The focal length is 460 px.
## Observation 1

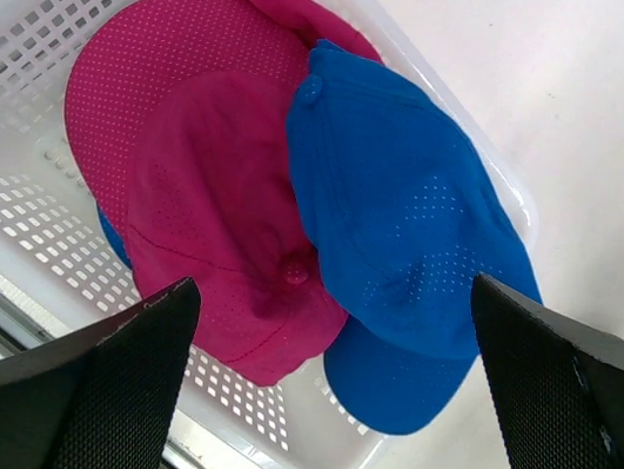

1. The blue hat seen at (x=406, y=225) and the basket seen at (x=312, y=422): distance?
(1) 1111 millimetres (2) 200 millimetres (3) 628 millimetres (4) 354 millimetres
2
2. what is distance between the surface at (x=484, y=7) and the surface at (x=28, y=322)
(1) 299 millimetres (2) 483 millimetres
2
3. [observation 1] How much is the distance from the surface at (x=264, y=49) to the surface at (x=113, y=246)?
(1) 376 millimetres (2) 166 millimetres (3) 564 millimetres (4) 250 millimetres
2
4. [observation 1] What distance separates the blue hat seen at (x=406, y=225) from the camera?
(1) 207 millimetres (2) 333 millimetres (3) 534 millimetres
1
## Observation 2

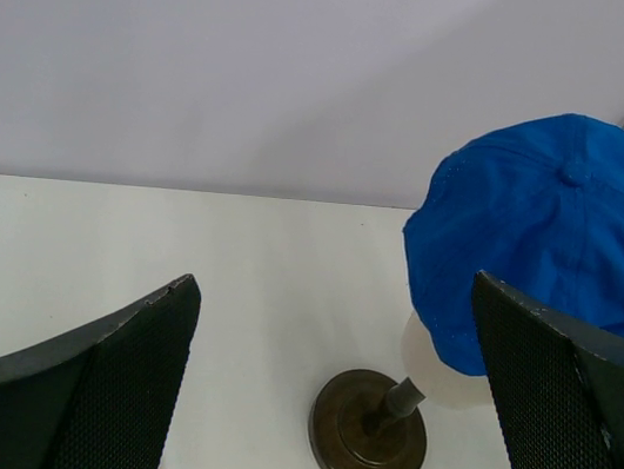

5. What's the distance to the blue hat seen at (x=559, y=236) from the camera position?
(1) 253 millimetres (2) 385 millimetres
1
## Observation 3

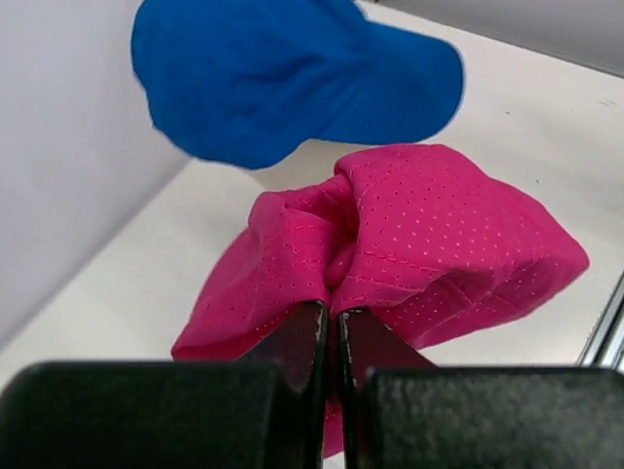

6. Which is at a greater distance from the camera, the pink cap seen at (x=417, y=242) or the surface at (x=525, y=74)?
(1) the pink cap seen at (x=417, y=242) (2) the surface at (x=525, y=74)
2
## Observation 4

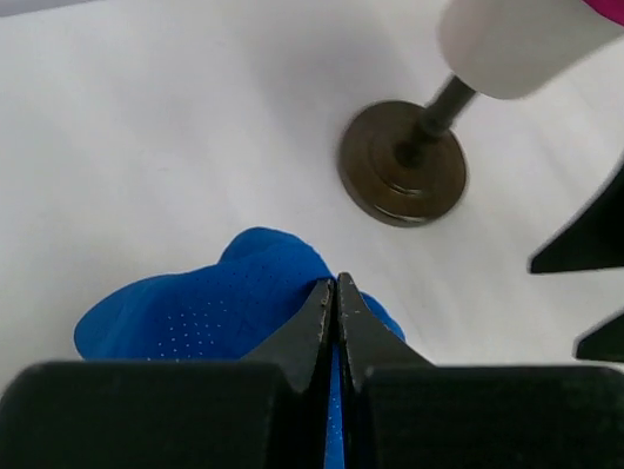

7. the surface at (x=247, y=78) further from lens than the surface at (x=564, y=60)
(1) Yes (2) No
1
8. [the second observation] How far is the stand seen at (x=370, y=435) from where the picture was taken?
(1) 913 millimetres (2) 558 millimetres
2
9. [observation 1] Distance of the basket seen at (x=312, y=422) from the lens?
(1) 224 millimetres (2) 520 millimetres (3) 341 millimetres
3
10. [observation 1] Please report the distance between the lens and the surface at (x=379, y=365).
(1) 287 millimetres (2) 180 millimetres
1
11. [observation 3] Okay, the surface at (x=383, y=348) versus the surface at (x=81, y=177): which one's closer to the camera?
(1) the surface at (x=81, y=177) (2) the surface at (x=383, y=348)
2
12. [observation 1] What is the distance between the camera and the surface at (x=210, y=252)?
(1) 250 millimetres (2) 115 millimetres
1
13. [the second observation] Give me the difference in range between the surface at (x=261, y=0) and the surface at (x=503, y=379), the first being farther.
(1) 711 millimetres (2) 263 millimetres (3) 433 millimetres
3
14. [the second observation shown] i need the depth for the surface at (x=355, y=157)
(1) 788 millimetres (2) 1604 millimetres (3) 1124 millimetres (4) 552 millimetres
1
